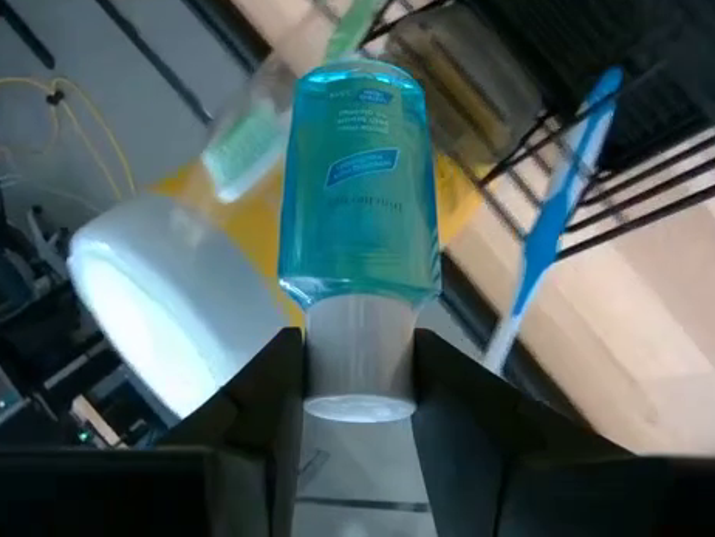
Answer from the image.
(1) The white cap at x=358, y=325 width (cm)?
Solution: 1.9
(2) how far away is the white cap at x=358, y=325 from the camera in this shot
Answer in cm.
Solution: 9.3
